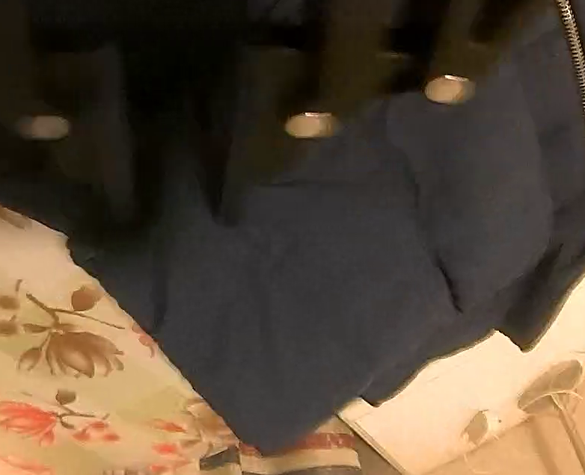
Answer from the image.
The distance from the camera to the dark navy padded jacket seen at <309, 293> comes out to 16 cm.
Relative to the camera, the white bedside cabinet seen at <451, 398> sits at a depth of 70 cm.
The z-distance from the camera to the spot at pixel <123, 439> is 32 cm.
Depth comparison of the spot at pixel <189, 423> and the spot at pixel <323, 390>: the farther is the spot at pixel <189, 423>.
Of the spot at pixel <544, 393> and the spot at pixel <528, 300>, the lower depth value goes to the spot at pixel <528, 300>.
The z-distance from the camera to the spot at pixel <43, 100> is 7 cm.
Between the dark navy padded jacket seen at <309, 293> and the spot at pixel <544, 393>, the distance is 81 cm.
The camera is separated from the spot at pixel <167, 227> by 12 cm.
